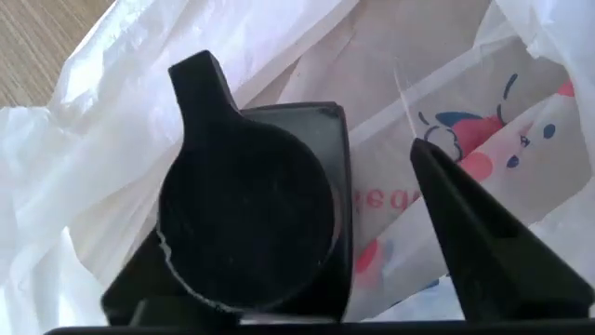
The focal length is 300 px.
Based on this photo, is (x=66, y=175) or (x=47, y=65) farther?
(x=47, y=65)

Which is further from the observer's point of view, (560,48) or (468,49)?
(468,49)

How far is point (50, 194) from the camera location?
0.141 meters

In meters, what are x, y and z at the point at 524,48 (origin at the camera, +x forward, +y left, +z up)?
(0.145, -0.109, 0.056)

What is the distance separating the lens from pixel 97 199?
0.153 meters

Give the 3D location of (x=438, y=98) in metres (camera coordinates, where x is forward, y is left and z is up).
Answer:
(0.161, -0.075, 0.036)

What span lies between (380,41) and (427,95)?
0.124 feet

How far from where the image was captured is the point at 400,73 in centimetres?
16.3

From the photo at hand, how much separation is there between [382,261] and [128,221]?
0.137 m

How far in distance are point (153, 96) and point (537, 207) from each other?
0.569 feet

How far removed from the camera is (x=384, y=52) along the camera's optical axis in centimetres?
16.1

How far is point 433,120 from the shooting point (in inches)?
6.30

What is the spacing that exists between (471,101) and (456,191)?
3.53 inches

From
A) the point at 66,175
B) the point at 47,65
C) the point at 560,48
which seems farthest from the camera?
the point at 47,65

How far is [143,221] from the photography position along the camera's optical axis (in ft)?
0.567

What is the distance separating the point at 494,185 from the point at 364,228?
0.205 ft

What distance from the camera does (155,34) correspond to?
126 mm

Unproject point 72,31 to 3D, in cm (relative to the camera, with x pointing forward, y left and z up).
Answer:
(20.9, 15.6, 9.3)

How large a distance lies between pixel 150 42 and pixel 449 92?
0.481 ft

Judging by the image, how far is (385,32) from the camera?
0.519 feet

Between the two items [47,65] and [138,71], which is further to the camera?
[47,65]

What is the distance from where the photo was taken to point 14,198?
133 mm

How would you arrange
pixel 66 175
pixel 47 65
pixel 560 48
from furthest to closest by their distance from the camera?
pixel 47 65 > pixel 66 175 > pixel 560 48
